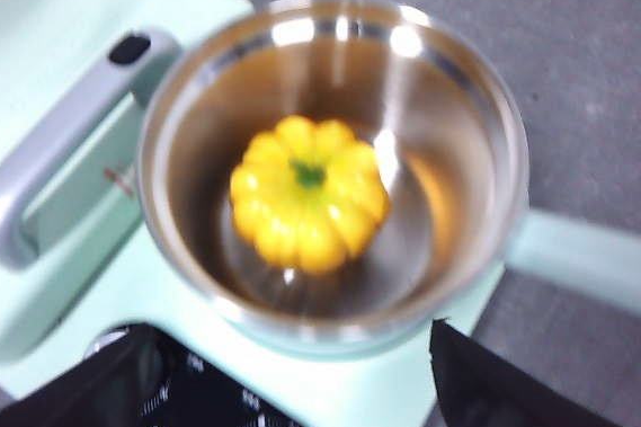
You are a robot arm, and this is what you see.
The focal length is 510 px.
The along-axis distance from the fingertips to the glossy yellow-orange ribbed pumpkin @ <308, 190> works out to 11.9 centimetres.
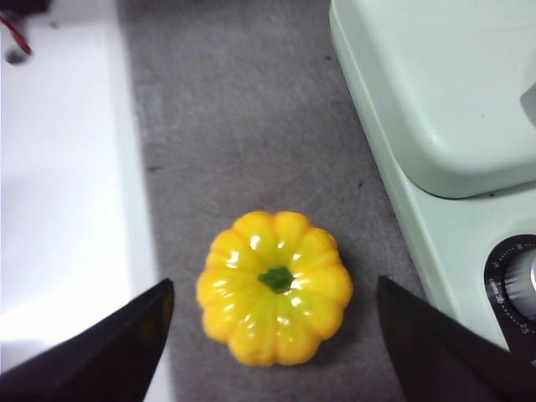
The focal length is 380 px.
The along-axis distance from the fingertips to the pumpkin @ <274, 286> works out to 5.0 centimetres.
